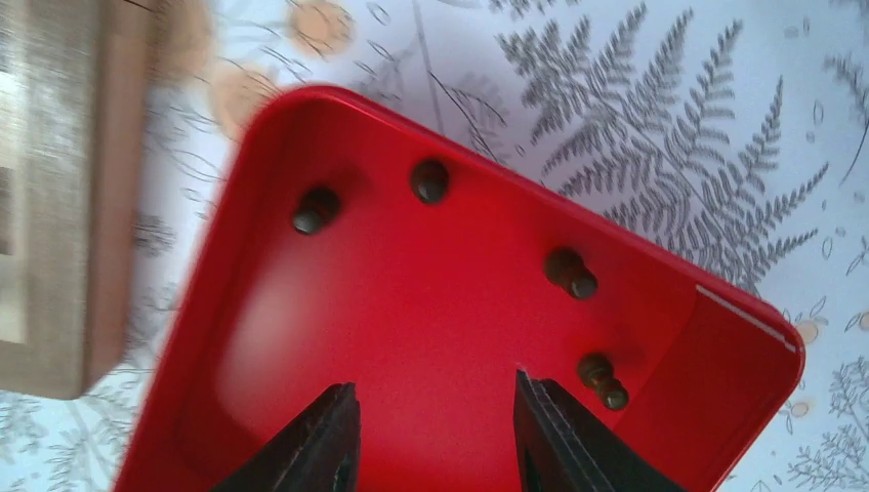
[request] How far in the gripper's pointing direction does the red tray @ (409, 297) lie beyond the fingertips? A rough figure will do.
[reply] That'd be 3 in.
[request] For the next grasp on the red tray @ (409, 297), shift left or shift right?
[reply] The red tray @ (409, 297)? left.
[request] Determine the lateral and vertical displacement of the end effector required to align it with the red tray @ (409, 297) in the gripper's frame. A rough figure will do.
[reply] Move 1 in left and 1 in down.
